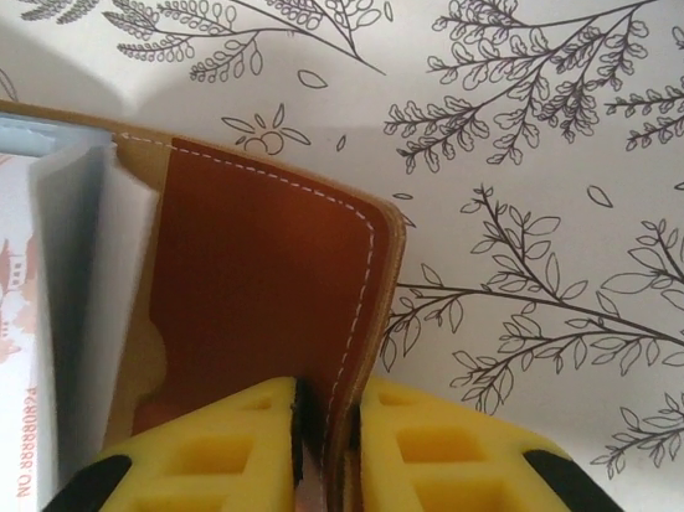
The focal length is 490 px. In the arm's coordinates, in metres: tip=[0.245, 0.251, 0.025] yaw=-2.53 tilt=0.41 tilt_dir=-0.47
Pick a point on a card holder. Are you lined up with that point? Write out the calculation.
Card holder: pixel (253, 277)
Where the gripper would land: (325, 398)
Gap right in the picture ≈ -0.015 m
Gap up in the picture ≈ 0.023 m
Picture right, in the arm's axes = (cos(yaw), sin(yaw)) = (cos(-2.53), sin(-2.53)) = (-0.819, -0.574)
Picture up, in the arm's axes = (-sin(yaw), cos(yaw)) = (0.574, -0.819)
Move = gap right * picture right + gap up * picture up = -0.015 * (-0.819, -0.574) + 0.023 * (0.574, -0.819) = (0.025, -0.010) m
Target = tip + move = (0.245, 0.251) + (0.025, -0.010) = (0.270, 0.241) m
Distance to move = sqrt(0.025^2 + (-0.010)^2) = 0.027 m
Lined up (within 0.02 m)? 0.027 >= 0.02, so no
